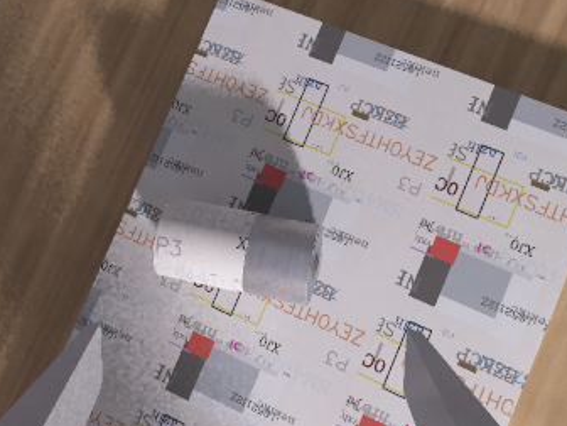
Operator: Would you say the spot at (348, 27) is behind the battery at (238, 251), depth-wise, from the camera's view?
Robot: yes
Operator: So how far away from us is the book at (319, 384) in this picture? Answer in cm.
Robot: roughly 23.7 cm
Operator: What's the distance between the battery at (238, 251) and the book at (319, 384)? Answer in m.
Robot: roughly 0.055 m
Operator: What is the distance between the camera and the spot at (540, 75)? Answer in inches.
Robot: roughly 9.6 in
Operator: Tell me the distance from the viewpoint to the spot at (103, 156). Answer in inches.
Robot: roughly 10.5 in
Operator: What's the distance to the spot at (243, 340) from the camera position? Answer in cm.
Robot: roughly 24.1 cm
